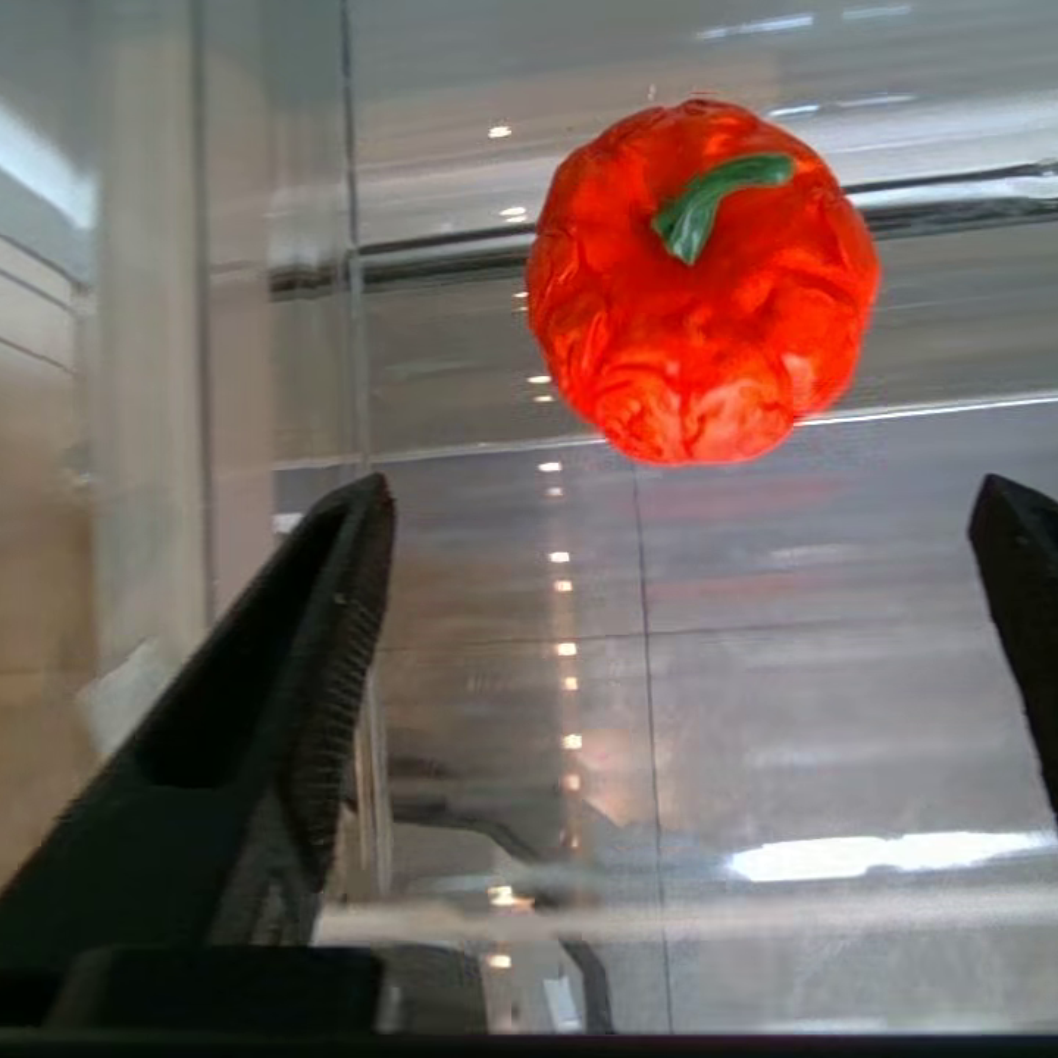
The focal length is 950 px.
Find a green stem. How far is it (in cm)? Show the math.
Location: (758, 171)
Opposite edges: (666, 244), (770, 153)
Apparent size = √((770 − 666)² + (244 − 153)²) = 138 px
Physical size ≈ 2.6 cm
Distance = focal length × physical size / apparent size = 950 × 2.6 / 138 = 17.9 cm
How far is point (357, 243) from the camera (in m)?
0.294
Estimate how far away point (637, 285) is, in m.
0.194
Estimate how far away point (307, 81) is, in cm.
26.1
